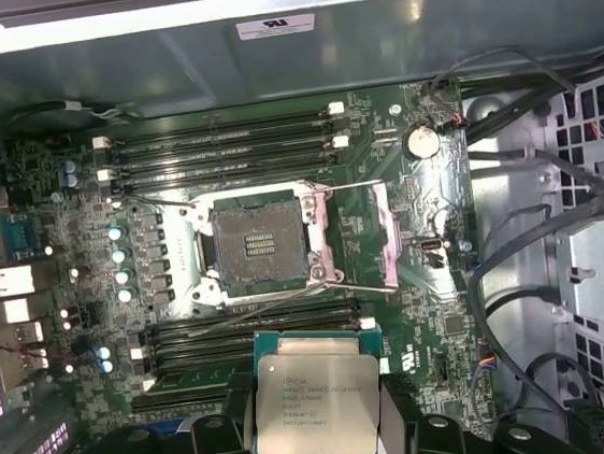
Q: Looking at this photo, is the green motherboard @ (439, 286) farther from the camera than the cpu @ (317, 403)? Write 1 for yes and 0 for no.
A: 1
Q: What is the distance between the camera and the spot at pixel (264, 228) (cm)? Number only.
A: 27.9
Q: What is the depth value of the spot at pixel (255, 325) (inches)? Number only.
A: 11.2
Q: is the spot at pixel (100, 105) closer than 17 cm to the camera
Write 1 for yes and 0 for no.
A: 0
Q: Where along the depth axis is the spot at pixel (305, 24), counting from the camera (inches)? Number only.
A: 6.6
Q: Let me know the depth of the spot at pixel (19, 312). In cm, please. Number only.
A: 25.5
